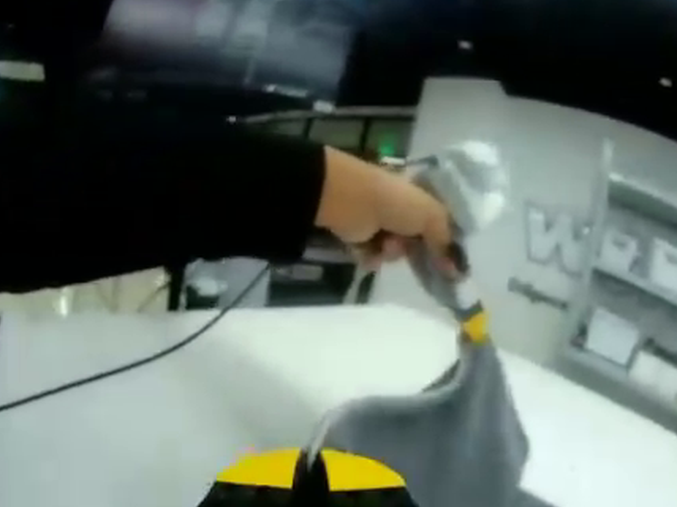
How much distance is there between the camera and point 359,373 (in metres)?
0.550

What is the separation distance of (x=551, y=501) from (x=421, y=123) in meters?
3.137

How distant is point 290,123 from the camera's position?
4808 mm

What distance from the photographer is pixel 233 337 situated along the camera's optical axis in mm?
558

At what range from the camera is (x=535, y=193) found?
2.363 meters

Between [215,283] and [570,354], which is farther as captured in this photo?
[215,283]

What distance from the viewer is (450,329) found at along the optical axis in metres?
1.067

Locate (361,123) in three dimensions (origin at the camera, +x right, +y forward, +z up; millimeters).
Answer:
(324, 4114, 1681)

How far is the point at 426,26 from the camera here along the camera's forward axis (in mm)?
2337

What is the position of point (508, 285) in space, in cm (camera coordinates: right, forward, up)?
(136.7, 243.9, -21.2)

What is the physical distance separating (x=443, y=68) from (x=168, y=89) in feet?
9.805

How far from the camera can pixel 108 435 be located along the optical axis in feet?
0.751

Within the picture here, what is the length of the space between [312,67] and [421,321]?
2.749 ft

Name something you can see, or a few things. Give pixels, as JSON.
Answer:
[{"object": "black cable", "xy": [122, 370]}, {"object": "towel", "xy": [470, 425]}, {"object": "dark sleeve", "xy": [90, 206]}]

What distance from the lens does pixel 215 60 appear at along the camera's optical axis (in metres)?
0.551

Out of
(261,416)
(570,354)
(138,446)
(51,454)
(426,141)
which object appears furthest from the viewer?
(426,141)

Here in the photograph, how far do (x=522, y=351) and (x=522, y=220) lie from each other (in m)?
1.030

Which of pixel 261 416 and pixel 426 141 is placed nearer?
pixel 261 416
